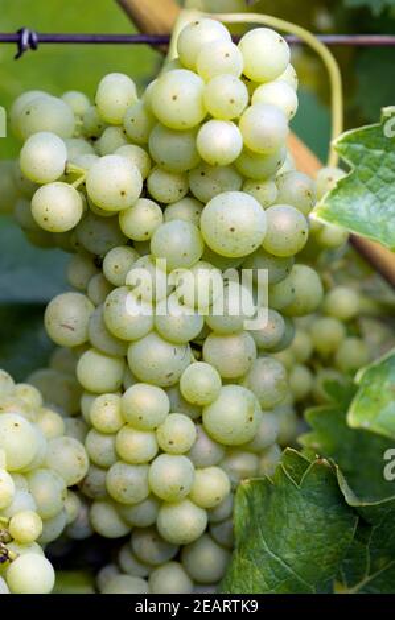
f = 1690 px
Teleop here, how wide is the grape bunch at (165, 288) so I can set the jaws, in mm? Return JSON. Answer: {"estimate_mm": 70}
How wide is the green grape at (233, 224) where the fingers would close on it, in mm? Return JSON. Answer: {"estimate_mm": 17}
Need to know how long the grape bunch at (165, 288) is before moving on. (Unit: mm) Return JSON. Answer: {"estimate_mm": 151}
